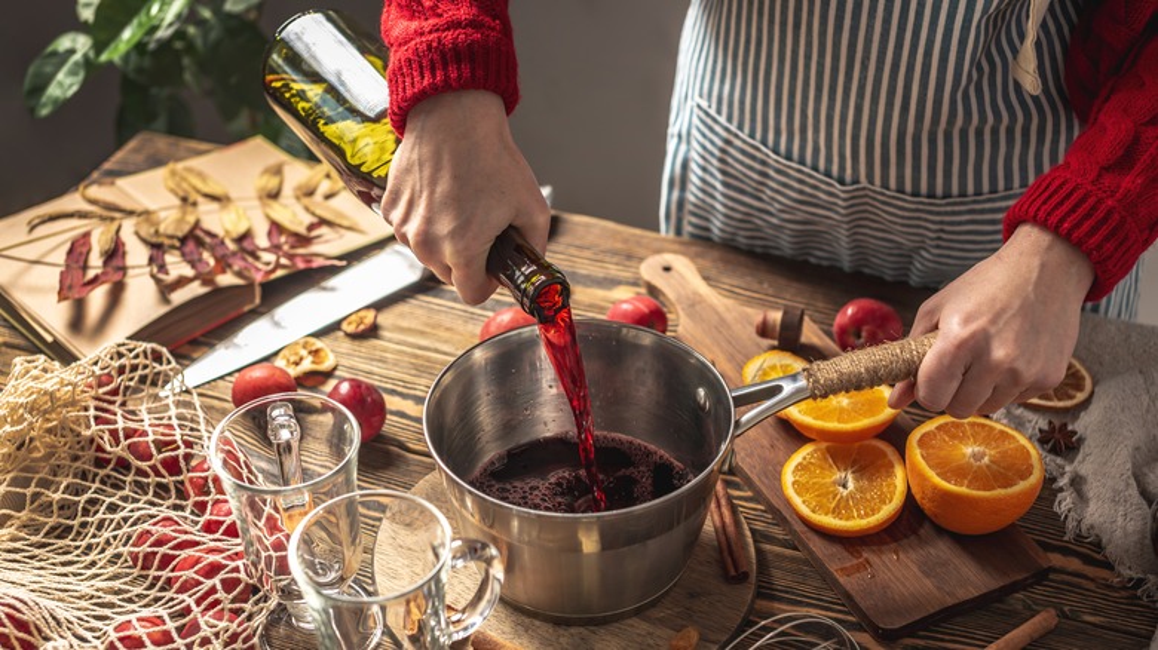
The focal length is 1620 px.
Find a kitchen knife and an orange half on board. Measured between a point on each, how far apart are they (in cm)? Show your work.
Kitchen knife: pixel (308, 313), depth ≈ 111.8 cm
Orange half on board: pixel (973, 472), depth ≈ 94.2 cm
Offset across the image ≈ 42.7 cm
Depth offset = 111.8 − 94.2 = 17.6 cm
Total distance = √(offset across the image² + depth offset²) = √(42.7² + 17.6²) = 46.2 cm
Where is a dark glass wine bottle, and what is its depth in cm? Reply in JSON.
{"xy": [364, 135], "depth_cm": 98.9}
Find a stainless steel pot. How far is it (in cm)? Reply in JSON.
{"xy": [624, 405], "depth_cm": 100.2}
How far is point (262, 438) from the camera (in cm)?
90.3
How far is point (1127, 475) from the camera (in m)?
0.97
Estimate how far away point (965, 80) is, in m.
1.05
